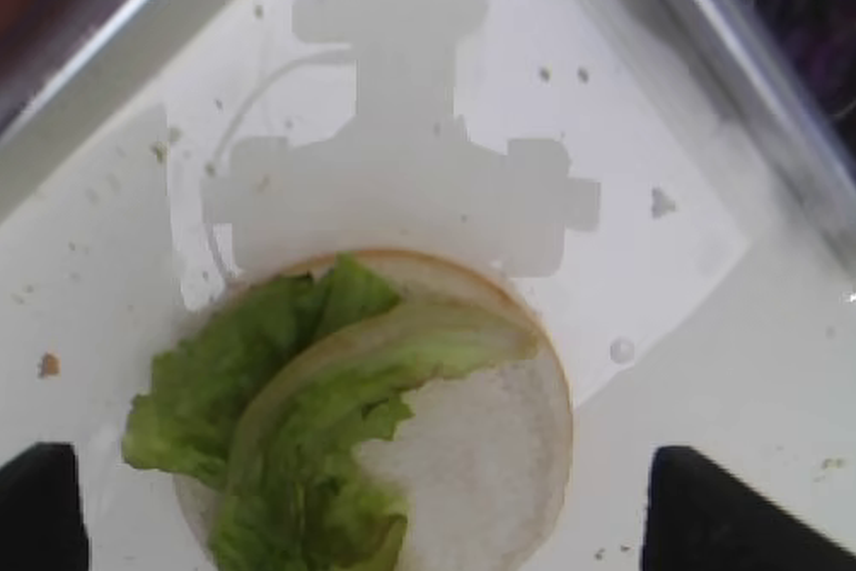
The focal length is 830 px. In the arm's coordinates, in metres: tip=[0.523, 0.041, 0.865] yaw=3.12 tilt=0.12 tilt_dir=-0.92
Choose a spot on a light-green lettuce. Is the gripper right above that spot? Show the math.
Light-green lettuce: pixel (302, 461)
Going straight down, the gripper lands at: (382, 374)
Offset right in the picture ~ -0.017 m
Offset up in the picture ~ -0.020 m
Picture right, in the arm's axes = (cos(yaw), sin(yaw)) = (cos(3.12), sin(3.12)) = (-1.000, 0.022)
Picture up, in the arm's axes = (-sin(yaw), cos(yaw)) = (-0.022, -1.000)
Move = offset right * picture right + offset up * picture up = -0.017 * (-1.000, 0.022) + (-0.020) * (-0.022, -1.000) = (0.017, 0.020) m
Goal = tip + move = (0.523, 0.041) + (0.017, 0.020) = (0.540, 0.061) m
Length of the move = sqrt(0.017**2 + 0.020**2) = 0.026 m
Lined up (within 0.02 m)? 0.026 >= 0.02, so no
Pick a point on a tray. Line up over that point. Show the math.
Tray: pixel (703, 391)
Going straight down, the gripper lands at: (382, 374)
Offset right in the picture ~ 0.076 m
Offset up in the picture ~ -0.016 m
Picture right, in the arm's axes = (cos(yaw), sin(yaw)) = (cos(3.12), sin(3.12)) = (-1.000, 0.022)
Picture up, in the arm's axes = (-sin(yaw), cos(yaw)) = (-0.022, -1.000)
Move = offset right * picture right + offset up * picture up = 0.076 * (-1.000, 0.022) + (-0.016) * (-0.022, -1.000) = (-0.076, 0.018) m
Goal = tip + move = (0.523, 0.041) + (-0.076, 0.018) = (0.447, 0.059) m
Length of the move = sqrt((-0.076)**2 + 0.018**2) = 0.078 m
Lined up before moving (within 0.02 m)? 0.078 >= 0.02, so no
